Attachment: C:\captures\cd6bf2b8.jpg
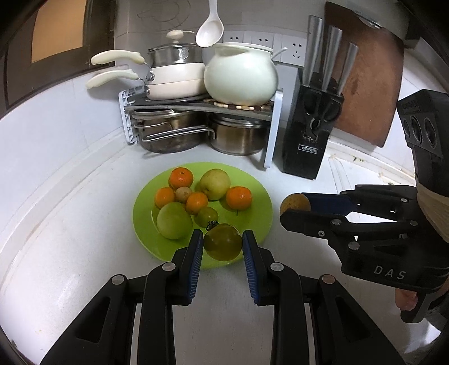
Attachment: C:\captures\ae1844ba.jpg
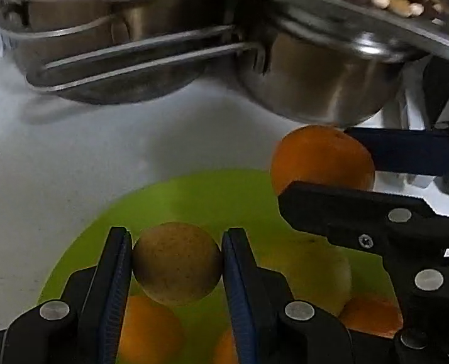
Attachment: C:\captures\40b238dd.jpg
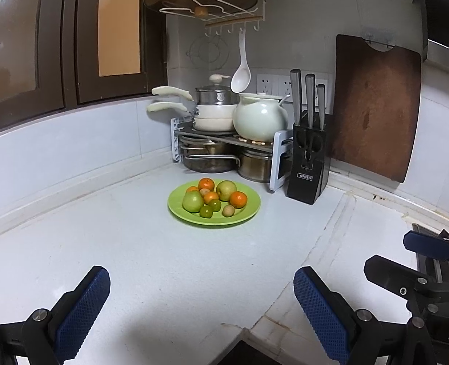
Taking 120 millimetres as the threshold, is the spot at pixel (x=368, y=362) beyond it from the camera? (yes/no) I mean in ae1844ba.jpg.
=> no
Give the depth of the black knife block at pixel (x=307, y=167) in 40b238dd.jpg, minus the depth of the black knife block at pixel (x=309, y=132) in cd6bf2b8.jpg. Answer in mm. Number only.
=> 247
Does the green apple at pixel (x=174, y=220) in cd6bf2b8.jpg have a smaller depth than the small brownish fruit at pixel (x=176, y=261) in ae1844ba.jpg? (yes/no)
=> no
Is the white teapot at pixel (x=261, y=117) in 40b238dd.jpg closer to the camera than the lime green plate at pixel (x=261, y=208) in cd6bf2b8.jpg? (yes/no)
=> no
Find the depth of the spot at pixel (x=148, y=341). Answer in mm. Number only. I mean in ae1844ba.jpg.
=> 159
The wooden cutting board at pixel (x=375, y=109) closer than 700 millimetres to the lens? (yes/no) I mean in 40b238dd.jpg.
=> yes
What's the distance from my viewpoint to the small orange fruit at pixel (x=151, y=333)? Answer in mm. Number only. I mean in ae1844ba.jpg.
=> 161
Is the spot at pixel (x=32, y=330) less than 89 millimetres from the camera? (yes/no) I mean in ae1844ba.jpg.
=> yes
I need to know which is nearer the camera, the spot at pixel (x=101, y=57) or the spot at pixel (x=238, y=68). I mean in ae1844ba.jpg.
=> spot at pixel (x=101, y=57)
